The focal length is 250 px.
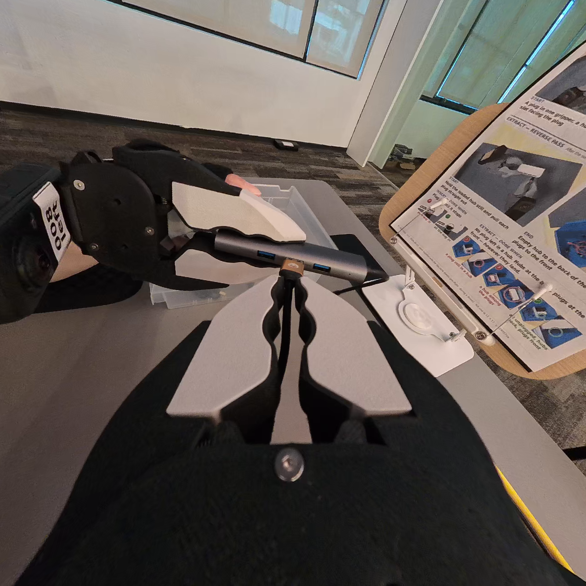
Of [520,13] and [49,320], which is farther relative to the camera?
[520,13]

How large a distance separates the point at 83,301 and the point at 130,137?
2440 millimetres

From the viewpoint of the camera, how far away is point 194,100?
90.05 inches

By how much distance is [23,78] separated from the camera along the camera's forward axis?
1.766 meters

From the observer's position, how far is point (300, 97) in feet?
8.692

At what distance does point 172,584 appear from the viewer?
37mm

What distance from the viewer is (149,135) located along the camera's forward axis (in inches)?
86.35

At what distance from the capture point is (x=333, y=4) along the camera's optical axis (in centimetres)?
223.0

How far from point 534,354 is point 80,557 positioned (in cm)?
41.3

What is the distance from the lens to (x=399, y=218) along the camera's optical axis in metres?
0.428

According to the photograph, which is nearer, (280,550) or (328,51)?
(280,550)

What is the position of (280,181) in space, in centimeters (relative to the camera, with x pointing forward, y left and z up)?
(74.4, 3.6, 33.8)

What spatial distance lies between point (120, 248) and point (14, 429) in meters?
0.253

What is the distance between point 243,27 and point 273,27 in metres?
0.273

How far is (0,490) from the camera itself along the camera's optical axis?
22.4 cm

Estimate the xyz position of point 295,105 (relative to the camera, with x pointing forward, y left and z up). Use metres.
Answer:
(2.686, -0.032, 2.052)

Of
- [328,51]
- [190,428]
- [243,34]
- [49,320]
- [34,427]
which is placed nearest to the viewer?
[190,428]
